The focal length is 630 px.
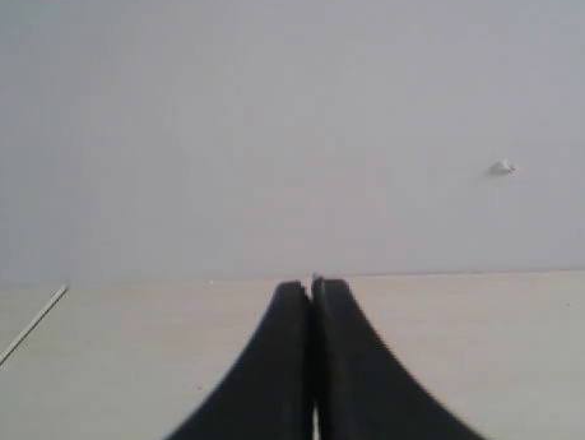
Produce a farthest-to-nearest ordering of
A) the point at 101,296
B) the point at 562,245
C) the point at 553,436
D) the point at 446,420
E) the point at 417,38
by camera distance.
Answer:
1. the point at 101,296
2. the point at 562,245
3. the point at 417,38
4. the point at 553,436
5. the point at 446,420

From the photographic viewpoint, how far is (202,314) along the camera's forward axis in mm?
698

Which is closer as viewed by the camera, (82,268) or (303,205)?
(303,205)

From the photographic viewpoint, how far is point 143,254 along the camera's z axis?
2.482 ft

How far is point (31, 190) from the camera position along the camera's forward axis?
0.731 metres

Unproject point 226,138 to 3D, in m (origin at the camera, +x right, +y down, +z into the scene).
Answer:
(-0.073, -0.089, 0.681)

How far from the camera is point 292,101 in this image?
0.655 metres

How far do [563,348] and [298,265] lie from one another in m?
0.294

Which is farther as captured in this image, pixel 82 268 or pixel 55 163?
pixel 82 268

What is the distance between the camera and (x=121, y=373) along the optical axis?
60.9 centimetres

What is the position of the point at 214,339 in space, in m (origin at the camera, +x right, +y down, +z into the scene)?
(-0.078, 0.119, 0.647)

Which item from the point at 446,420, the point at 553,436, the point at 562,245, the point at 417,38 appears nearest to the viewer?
the point at 446,420

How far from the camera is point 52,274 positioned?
2.566ft

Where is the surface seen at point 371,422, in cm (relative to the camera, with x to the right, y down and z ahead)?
(0.9, 2.3, 7.4)

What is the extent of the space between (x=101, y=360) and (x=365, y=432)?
60.4cm

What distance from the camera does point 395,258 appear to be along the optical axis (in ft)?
2.392

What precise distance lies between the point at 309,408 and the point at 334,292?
0.024 metres

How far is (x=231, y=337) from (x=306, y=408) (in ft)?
1.883

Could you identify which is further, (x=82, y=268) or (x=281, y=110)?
(x=82, y=268)

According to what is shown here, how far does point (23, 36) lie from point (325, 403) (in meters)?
0.664

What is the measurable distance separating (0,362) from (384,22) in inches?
19.95

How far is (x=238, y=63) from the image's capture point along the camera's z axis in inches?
25.24

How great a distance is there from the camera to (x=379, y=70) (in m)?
0.632
